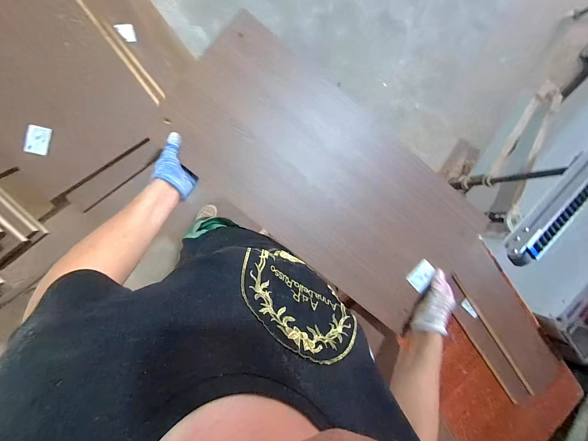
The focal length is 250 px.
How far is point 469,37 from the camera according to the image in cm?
123.5

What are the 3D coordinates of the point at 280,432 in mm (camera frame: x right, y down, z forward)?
(-9, 142, 166)

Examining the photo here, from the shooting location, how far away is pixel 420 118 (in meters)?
1.270

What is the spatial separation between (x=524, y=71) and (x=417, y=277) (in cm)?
132.2

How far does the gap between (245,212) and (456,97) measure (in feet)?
4.425

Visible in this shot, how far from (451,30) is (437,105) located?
0.367m

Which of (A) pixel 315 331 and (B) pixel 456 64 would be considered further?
(B) pixel 456 64

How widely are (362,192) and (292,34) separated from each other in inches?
44.34

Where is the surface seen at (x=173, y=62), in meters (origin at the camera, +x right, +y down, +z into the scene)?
(-0.287, -0.376, 0.594)

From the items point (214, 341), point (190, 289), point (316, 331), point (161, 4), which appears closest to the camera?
point (214, 341)

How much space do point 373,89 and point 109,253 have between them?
1388 millimetres

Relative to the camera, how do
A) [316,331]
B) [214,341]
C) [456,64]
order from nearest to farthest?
[214,341] → [316,331] → [456,64]

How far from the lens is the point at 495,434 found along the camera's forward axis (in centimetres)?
68.7

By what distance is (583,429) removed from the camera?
3.859 feet

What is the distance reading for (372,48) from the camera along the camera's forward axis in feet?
4.108

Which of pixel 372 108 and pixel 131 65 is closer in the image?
pixel 131 65

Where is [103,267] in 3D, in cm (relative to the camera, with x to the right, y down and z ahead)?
(-24.8, 6.2, 32.5)

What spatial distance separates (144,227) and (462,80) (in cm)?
156.9

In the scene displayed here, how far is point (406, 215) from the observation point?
539mm

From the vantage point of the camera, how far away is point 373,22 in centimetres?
123.9

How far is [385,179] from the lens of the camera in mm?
538

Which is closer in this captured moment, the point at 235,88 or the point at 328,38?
the point at 235,88

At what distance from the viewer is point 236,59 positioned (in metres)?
0.477
